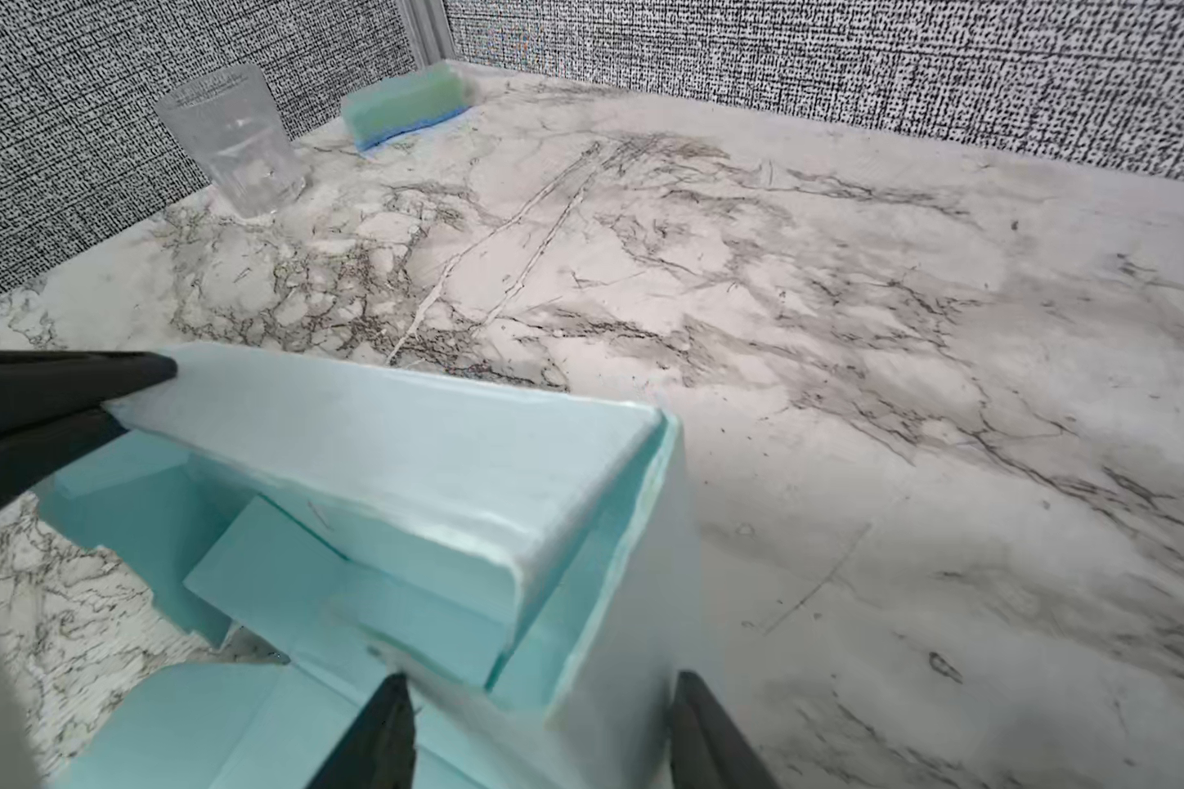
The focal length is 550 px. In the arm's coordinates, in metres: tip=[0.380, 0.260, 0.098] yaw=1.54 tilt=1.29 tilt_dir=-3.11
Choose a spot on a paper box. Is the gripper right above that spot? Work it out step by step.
Paper box: at (394, 465)
Where the gripper would land: (538, 703)
Gap right in the image ≈ -0.016 m
Gap up in the image ≈ 0.023 m
Image right, in the arm's axes = (cos(yaw), sin(yaw)) = (cos(1.54), sin(1.54)) = (0.031, 1.000)
Image up, in the arm's axes = (-sin(yaw), cos(yaw)) = (-1.000, 0.031)
Move = gap right × image right + gap up × image up = -0.016 × (0.031, 1.000) + 0.023 × (-1.000, 0.031) = (-0.023, -0.015) m
Goal = tip + move = (0.380, 0.260) + (-0.023, -0.015) = (0.357, 0.245) m
Length of the move = √((-0.023)² + (-0.015)²) = 0.027 m
Lined up (within 0.02 m)? 0.027 ≥ 0.02, so no
